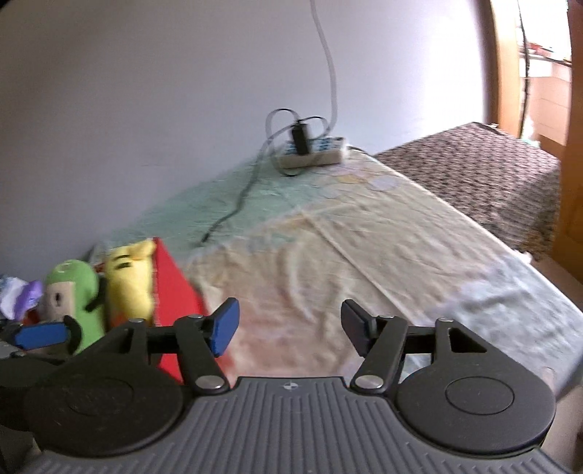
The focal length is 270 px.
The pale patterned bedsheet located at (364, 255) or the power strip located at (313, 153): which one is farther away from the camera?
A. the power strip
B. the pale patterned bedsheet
A.
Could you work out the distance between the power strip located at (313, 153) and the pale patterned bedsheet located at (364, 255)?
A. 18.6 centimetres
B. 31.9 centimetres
B.
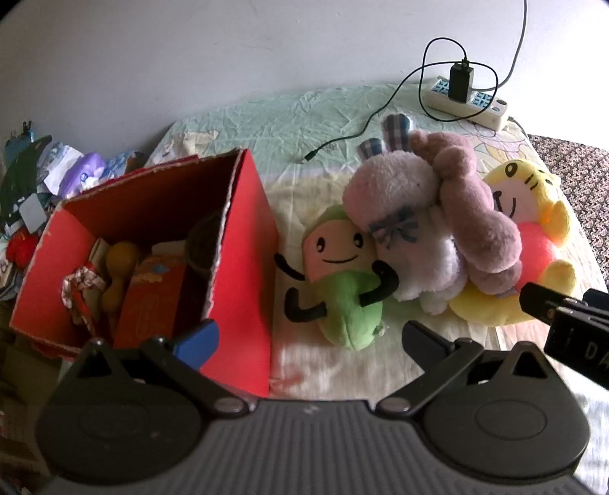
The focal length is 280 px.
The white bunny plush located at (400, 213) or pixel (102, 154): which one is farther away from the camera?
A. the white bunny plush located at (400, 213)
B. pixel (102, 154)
B.
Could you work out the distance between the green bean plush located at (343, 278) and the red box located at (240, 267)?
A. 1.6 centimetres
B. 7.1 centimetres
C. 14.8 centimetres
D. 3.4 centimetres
B.
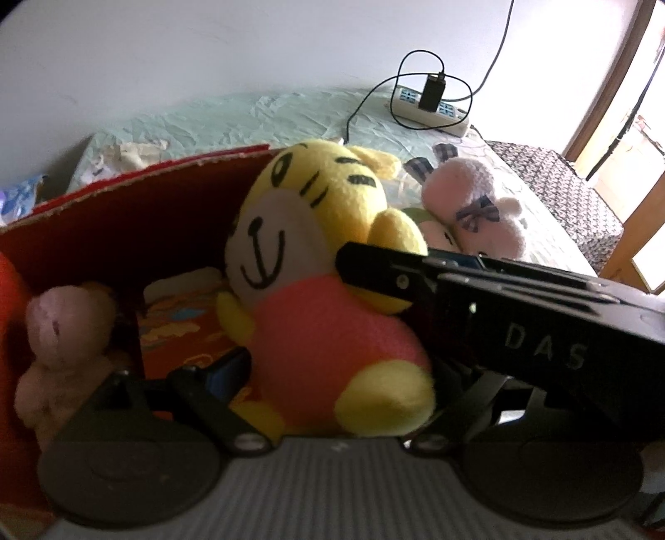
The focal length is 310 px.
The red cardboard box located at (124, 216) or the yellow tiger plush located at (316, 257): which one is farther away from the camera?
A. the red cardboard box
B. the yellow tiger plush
A.
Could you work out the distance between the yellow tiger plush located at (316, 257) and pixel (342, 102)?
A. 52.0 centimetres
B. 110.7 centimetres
A.
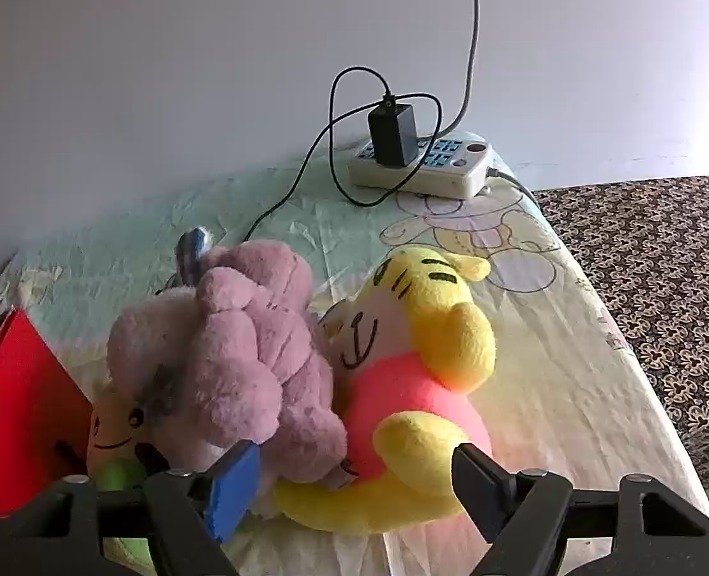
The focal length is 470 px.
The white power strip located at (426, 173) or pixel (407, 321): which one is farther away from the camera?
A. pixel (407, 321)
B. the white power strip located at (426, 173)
B.
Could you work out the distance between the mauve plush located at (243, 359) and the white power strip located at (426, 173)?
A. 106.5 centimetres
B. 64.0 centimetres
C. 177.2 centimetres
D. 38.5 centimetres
D.
